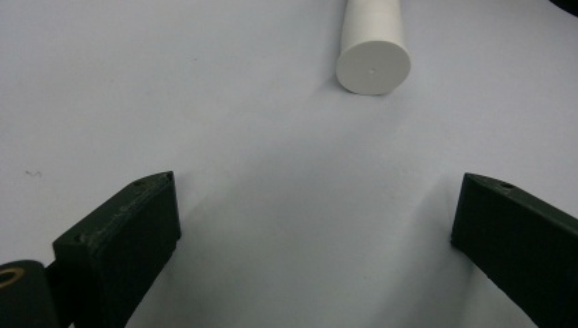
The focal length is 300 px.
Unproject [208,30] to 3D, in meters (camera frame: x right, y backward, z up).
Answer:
(-0.039, -0.143, 0.064)

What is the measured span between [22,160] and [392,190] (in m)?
0.140

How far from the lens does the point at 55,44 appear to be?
13.9cm

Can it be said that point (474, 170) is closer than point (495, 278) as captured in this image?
No

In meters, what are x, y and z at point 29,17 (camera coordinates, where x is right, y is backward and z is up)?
(-0.129, -0.147, 0.073)

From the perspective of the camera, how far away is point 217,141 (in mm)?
116

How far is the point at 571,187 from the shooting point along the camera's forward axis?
0.106 meters

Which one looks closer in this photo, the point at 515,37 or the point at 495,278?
the point at 495,278

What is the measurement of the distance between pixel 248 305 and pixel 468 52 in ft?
0.466

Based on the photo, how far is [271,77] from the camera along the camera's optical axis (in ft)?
0.425

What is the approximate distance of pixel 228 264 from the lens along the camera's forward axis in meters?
0.096

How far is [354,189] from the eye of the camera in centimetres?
10.7

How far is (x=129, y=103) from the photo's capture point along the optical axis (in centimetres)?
12.4

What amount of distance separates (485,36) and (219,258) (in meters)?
0.155

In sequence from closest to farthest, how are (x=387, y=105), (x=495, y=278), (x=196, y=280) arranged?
(x=495, y=278) → (x=196, y=280) → (x=387, y=105)

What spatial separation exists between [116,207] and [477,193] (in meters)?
0.088

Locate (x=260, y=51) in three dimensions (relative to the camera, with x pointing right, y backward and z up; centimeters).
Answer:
(-1.3, -13.6, 5.2)

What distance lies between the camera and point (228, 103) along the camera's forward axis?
0.406ft

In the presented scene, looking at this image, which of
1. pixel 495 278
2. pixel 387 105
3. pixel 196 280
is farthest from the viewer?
pixel 387 105

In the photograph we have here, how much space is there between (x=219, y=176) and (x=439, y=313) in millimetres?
85

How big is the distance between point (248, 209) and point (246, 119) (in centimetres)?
3.8

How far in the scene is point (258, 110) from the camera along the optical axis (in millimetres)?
122
